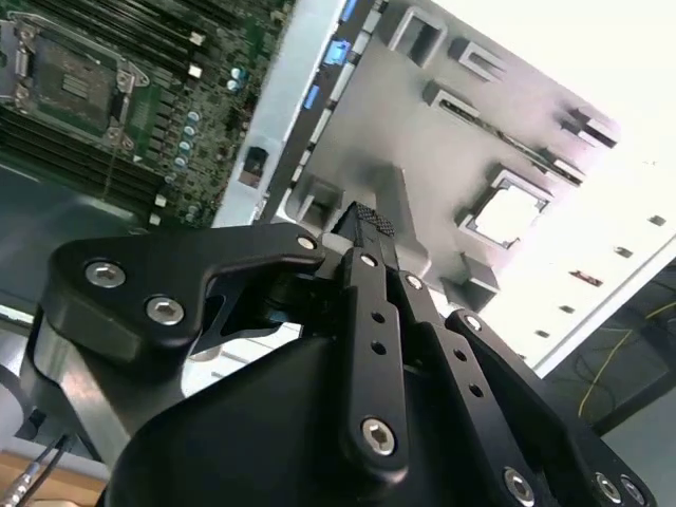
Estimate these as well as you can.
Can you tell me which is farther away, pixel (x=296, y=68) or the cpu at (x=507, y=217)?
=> cpu at (x=507, y=217)
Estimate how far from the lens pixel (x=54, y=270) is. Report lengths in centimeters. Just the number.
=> 7.0
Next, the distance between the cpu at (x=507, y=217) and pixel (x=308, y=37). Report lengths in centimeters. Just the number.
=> 26.2
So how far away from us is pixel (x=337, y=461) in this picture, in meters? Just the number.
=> 0.062
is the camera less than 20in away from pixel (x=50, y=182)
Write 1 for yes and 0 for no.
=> 1
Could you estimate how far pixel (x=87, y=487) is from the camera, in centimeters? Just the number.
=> 90.6
